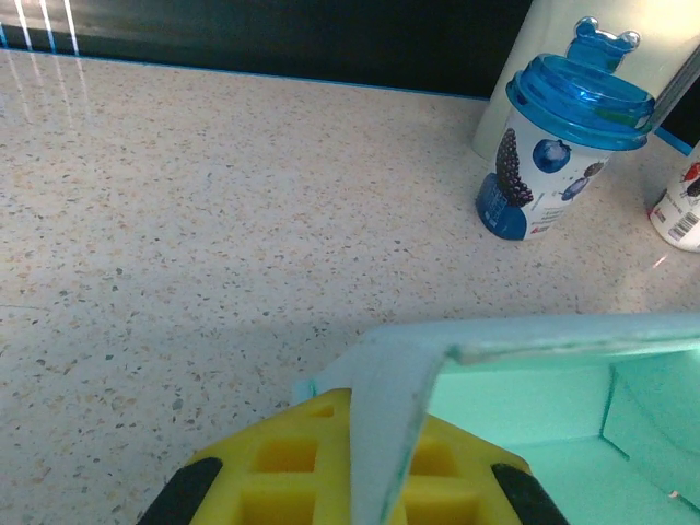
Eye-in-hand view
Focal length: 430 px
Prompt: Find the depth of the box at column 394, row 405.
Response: ~6.2 centimetres

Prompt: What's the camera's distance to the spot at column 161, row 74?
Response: ~39.0 centimetres

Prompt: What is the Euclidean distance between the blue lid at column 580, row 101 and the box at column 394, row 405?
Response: ~26.3 centimetres

